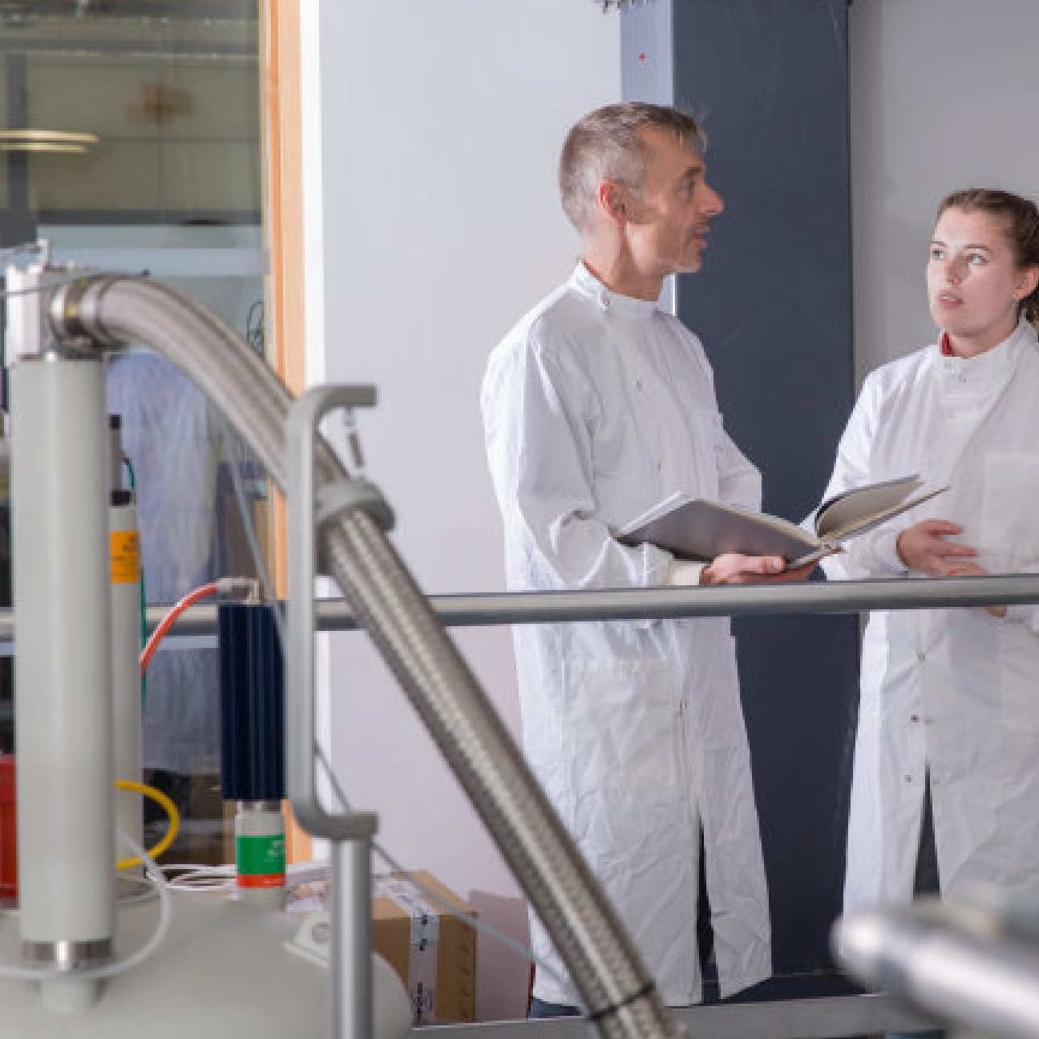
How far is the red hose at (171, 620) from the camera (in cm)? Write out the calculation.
Edges: (214, 582), (138, 667)
Physical span ~ 10.6 cm
Span in pixels = sqrt((214 - 138)**2 + (667 - 582)**2) = 114 px
Focal length ~ 3310 px
Distance from the camera = focal length * physical span / span in pixels = 3310 * 10.6 / 114 = 307.8 cm
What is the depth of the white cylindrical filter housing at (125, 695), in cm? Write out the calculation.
Edges: (125, 505), (127, 838)
Physical span ~ 27.0 cm
Span in pixels = sqrt((127 - 125)**2 + (838 - 505)**2) = 333 px
Distance from the camera = focal length * physical span / span in pixels = 3310 * 27.0 / 333 = 268.4 cm
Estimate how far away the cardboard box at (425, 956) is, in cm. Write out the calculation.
Edges: (425, 871), (425, 1024)
Physical span ~ 19.7 cm
Span in pixels = 1024 - 871 = 153 px
Distance from the camera = focal length * physical span / span in pixels = 3310 * 19.7 / 153 = 426.2 cm
